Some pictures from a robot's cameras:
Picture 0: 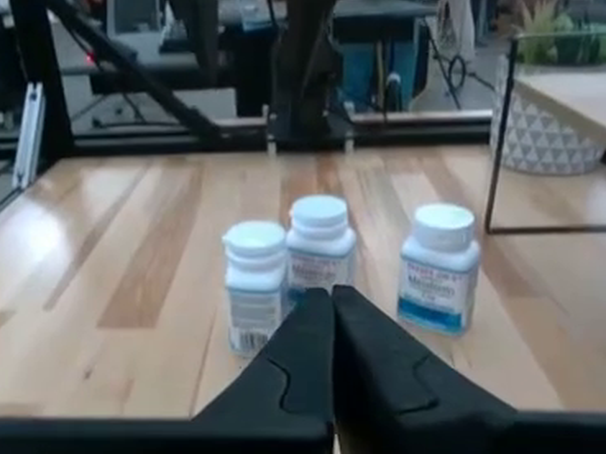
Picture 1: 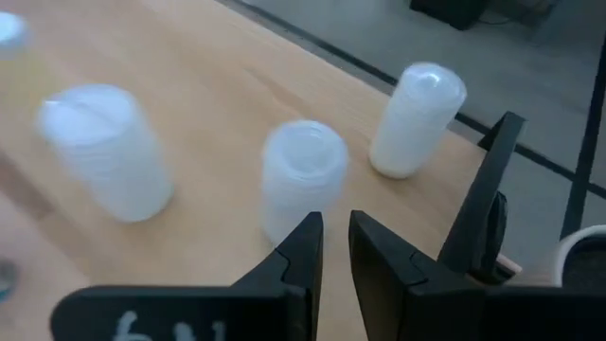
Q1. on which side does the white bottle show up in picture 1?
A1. Right.

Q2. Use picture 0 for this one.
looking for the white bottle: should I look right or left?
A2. Right.

